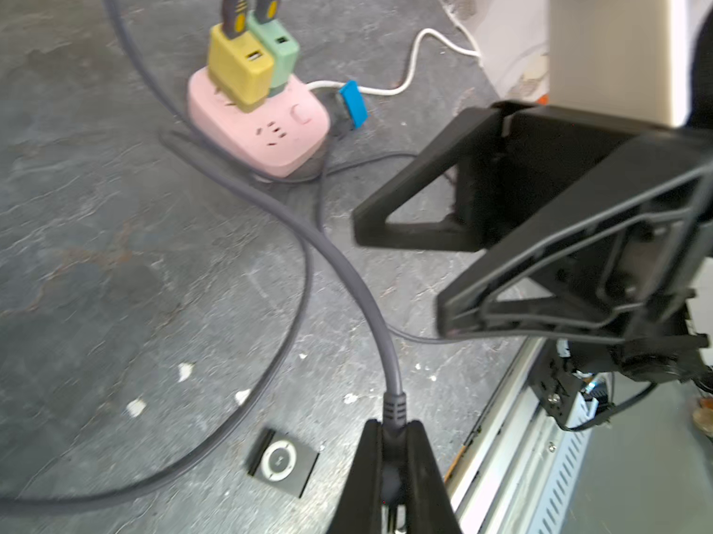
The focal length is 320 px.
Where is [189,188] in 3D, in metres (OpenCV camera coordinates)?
(-0.129, -0.058, 0.264)

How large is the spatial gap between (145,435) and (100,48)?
270 millimetres

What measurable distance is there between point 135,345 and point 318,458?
14.5 centimetres

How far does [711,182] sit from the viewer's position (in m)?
0.079

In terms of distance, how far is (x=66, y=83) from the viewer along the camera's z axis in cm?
24.7

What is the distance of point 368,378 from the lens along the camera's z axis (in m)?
0.284

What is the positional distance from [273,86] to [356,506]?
0.936 feet

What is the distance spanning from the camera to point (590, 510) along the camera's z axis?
1.147 ft

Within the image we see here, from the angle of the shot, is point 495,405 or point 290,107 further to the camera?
point 495,405

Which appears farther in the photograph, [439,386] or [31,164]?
[439,386]

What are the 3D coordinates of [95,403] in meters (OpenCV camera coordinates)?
(-0.150, 0.074, 0.205)

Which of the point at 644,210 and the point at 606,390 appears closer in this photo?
the point at 644,210

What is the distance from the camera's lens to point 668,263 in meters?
0.090

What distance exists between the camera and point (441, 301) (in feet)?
0.276

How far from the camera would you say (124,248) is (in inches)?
9.18

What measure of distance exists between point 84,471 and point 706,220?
0.304 metres

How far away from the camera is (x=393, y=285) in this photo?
1.066 ft
